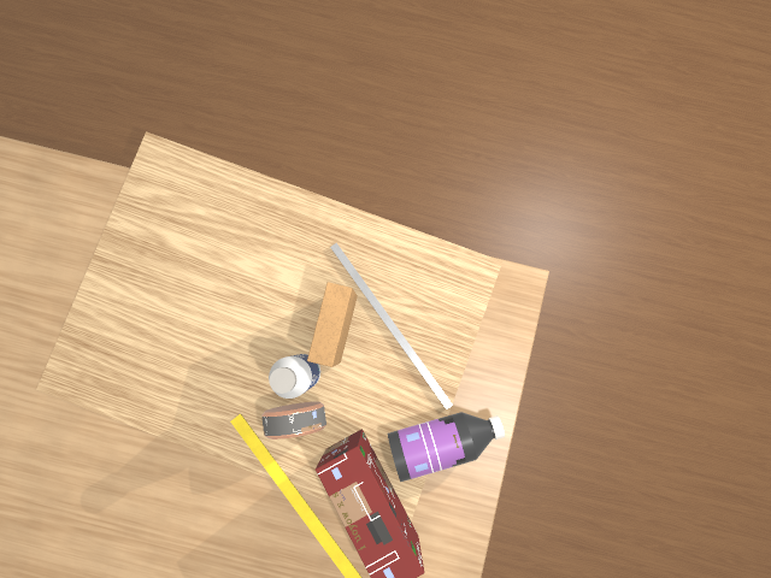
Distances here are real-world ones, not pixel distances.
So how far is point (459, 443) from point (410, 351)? 6 inches
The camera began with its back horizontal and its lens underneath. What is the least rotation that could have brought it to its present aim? 5 degrees
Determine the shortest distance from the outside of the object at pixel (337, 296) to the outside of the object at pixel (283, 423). 2 inches
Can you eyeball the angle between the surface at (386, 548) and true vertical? 90 degrees
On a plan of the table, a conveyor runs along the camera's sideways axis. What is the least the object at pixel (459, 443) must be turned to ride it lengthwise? 16 degrees
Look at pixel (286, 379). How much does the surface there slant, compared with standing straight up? 89 degrees
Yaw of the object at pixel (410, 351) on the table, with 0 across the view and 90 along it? 54 degrees
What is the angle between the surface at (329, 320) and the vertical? 90 degrees
